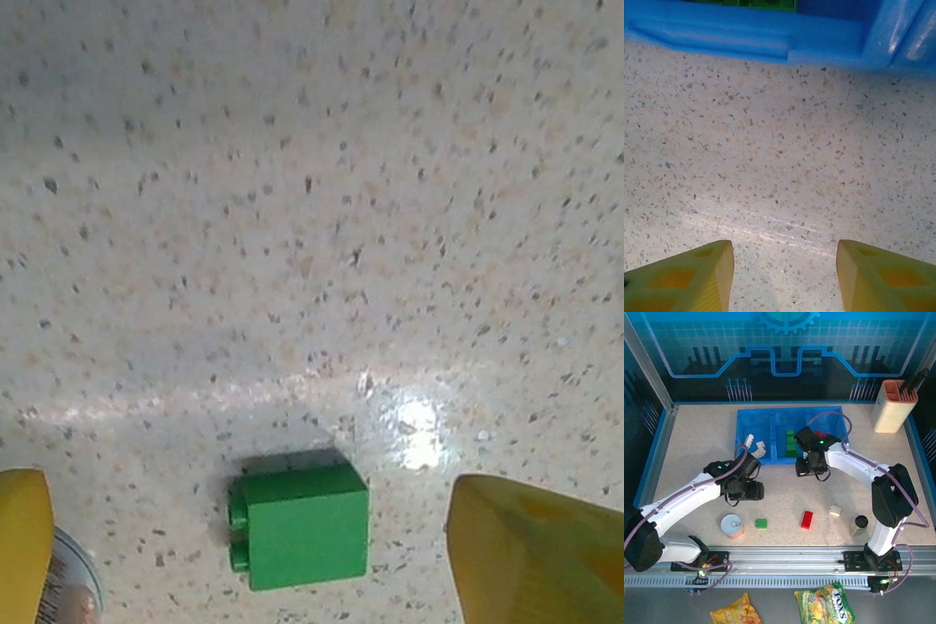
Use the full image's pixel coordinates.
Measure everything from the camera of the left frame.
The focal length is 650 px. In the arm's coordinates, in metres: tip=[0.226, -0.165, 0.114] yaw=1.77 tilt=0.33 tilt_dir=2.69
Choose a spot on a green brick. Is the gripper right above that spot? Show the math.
Green brick: at (299, 526)
Spot straight below the gripper: (177, 312)
Error right in the image ≈ 0.035 m
Error up in the image ≈ -0.066 m
Image right, in the arm's axes = (cos(yaw), sin(yaw)) = (cos(1.77), sin(1.77)) = (-0.198, 0.980)
Image up, in the arm's axes = (-sin(yaw), cos(yaw)) = (-0.980, -0.198)
Move = error right · image right + error up · image up = 0.035 · (-0.198, 0.980) + (-0.066) · (-0.980, -0.198) = (0.058, 0.047) m
New position = tip + move = (0.226, -0.165) + (0.058, 0.047) = (0.284, -0.118) m
Length of the move = √(0.058² + 0.047²) = 0.075 m
Lined up (within 0.02 m)? 0.075 ≥ 0.02, so no
